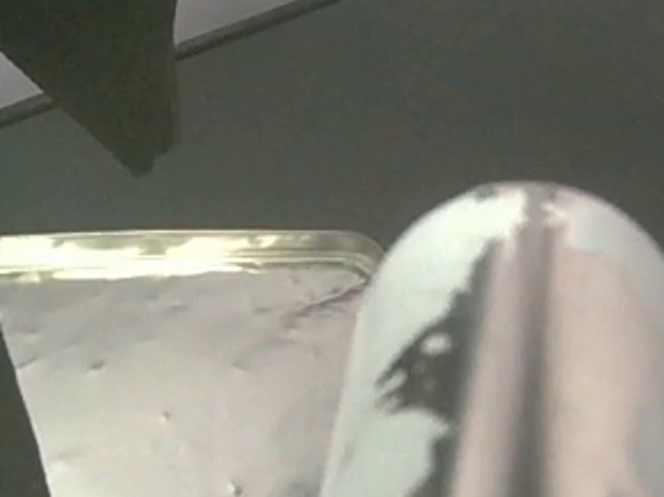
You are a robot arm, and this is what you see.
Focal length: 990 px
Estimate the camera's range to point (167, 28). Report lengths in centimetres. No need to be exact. Roughly 20 cm from the viewpoint.
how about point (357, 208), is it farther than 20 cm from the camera yes
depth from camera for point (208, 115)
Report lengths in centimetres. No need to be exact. 45 cm, roughly.
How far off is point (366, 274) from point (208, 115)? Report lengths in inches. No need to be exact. ~5 in
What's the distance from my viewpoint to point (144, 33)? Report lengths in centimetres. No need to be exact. That's 20 cm.
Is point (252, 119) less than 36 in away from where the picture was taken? yes
